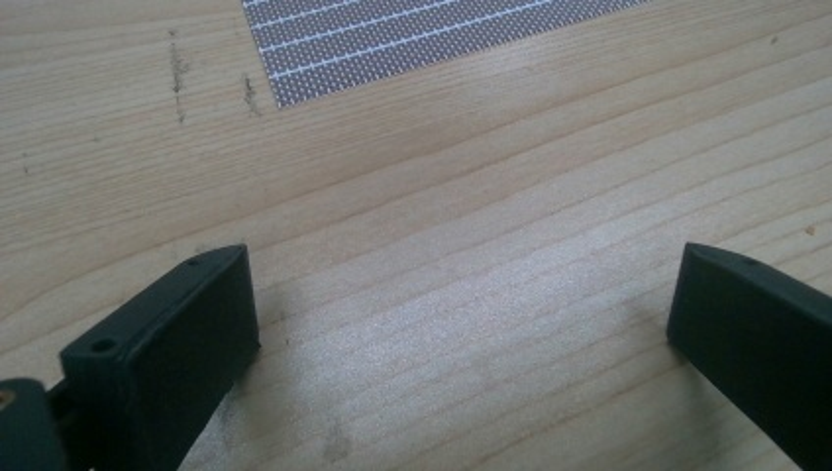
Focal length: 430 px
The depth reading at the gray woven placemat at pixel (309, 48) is 0.140 m.
